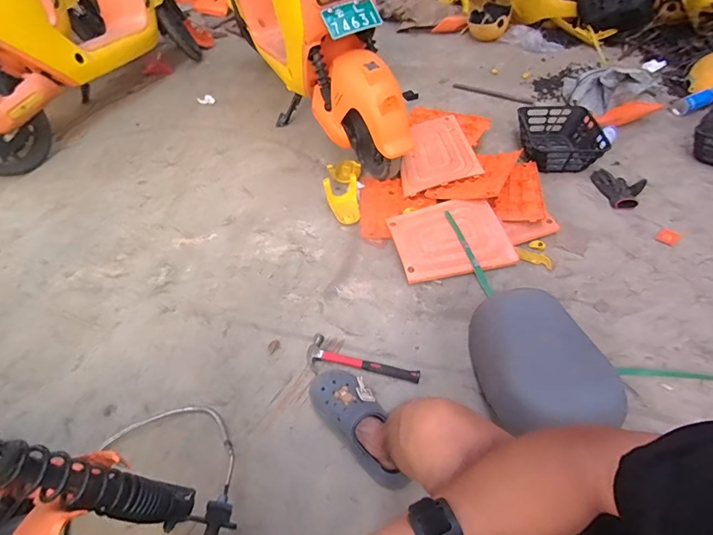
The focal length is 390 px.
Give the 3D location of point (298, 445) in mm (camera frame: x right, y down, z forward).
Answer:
(-124, 380, 833)

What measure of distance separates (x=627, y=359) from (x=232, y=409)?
0.923 meters

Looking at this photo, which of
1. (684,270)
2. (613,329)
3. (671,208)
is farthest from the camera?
(671,208)

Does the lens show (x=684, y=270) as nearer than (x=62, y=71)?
Yes

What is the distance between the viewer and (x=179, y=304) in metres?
1.092

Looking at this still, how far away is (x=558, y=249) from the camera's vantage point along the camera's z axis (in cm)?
115.5

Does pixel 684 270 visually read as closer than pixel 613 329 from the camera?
No

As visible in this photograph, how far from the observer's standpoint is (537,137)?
157.1 cm

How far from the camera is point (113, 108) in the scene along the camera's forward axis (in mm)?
1863

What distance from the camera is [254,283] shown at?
3.687 ft

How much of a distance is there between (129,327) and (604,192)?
1.535 metres

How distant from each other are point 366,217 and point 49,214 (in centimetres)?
110.3

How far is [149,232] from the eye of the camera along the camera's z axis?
1.283 meters

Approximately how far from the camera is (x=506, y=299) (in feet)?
2.848

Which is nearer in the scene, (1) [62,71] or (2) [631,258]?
(2) [631,258]

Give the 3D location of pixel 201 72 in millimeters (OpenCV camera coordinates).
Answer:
(-862, -1084, 2194)

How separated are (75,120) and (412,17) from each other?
1895mm

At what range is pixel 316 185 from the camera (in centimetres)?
142.2

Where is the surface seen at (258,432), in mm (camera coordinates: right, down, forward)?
(-211, 358, 846)

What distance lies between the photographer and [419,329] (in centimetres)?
99.4

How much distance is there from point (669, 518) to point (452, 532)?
14.7cm

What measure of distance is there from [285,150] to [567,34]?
1894 millimetres

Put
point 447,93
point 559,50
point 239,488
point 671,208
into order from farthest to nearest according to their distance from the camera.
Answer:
1. point 559,50
2. point 447,93
3. point 671,208
4. point 239,488
